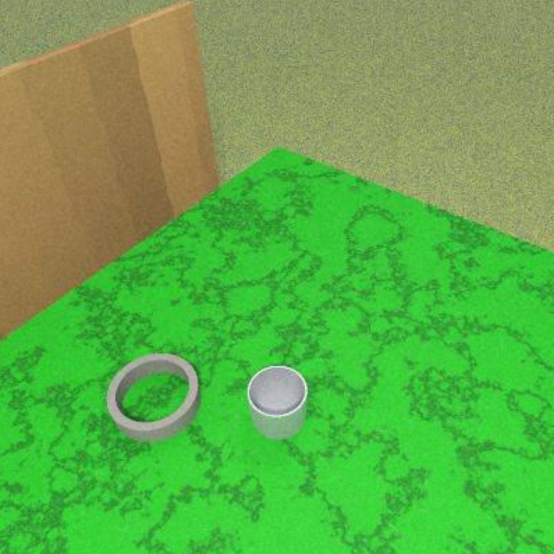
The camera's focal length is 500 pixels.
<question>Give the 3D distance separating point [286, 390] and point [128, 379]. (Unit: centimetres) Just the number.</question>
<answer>17</answer>
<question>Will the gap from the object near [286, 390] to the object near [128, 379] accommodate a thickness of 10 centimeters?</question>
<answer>no</answer>
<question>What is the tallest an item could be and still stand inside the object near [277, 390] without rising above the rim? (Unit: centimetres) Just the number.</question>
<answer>5</answer>
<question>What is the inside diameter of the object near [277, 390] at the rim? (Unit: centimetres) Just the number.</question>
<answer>6</answer>
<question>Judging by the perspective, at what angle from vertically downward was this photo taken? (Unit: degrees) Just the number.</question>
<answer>45</answer>
